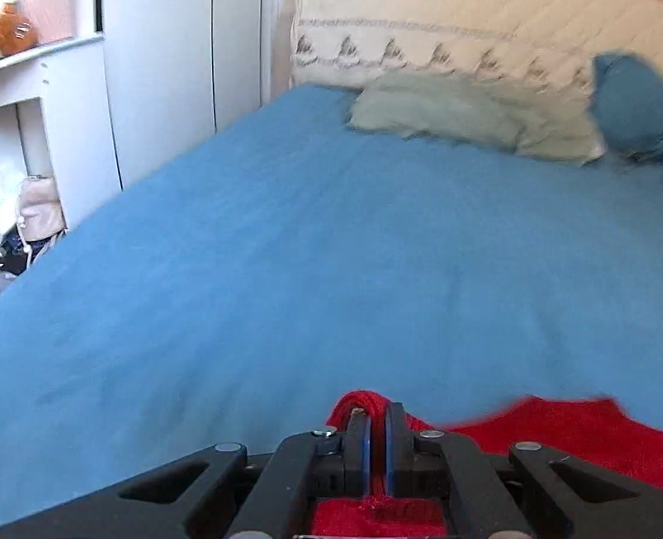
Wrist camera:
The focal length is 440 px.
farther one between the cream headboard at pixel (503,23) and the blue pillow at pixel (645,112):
the cream headboard
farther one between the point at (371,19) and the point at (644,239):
the point at (371,19)
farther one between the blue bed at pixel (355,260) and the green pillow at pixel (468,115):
the green pillow
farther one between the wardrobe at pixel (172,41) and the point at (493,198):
the wardrobe at pixel (172,41)
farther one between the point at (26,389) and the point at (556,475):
the point at (26,389)
